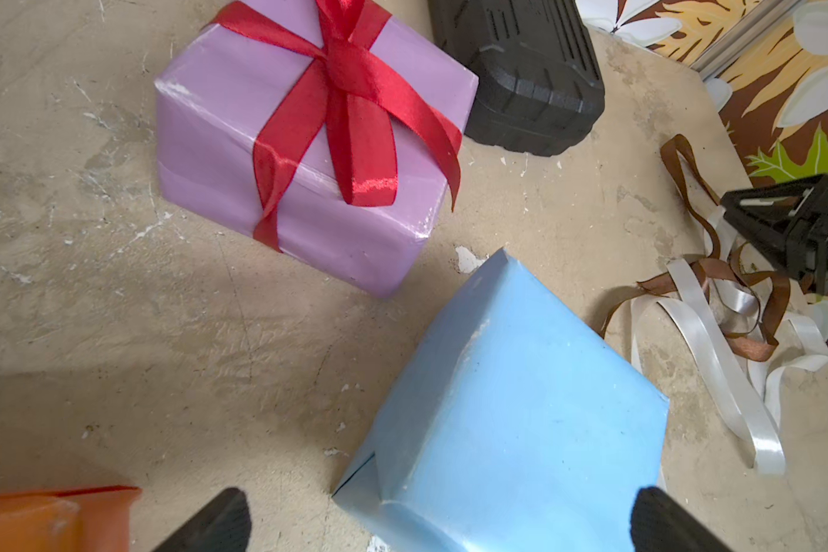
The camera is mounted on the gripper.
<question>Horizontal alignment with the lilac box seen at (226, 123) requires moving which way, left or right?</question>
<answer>left</answer>
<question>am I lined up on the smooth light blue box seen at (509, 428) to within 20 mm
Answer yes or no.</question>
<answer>No.</answer>
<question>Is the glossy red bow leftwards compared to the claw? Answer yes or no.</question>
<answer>Yes.</answer>
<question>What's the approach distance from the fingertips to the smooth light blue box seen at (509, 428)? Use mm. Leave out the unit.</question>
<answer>69</answer>
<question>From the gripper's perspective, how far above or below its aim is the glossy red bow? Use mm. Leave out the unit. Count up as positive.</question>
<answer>81</answer>
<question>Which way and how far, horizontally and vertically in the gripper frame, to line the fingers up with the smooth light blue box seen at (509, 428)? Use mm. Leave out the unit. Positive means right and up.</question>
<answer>(28, -45)</answer>
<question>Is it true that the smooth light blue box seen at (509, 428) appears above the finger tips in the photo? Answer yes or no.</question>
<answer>Yes.</answer>
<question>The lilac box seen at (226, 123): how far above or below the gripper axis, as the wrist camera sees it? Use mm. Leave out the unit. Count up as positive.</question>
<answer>71</answer>
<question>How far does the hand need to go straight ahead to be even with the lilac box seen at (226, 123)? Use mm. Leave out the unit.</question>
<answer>116</answer>
